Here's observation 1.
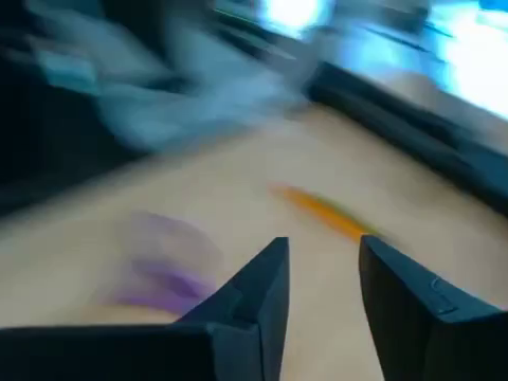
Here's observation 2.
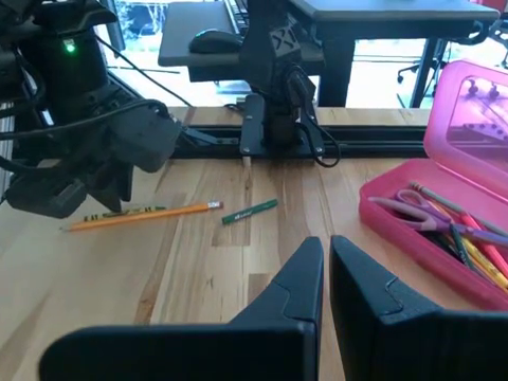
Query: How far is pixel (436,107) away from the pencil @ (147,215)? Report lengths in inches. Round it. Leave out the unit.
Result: 15
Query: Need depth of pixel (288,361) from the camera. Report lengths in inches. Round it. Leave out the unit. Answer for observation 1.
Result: 9
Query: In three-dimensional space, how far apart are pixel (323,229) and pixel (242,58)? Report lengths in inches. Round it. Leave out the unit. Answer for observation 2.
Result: 10
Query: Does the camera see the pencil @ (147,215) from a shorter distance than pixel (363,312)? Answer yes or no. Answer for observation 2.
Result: no
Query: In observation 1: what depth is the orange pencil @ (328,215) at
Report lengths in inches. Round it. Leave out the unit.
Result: 12
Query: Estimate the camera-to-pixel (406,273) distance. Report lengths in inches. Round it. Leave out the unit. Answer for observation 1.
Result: 3
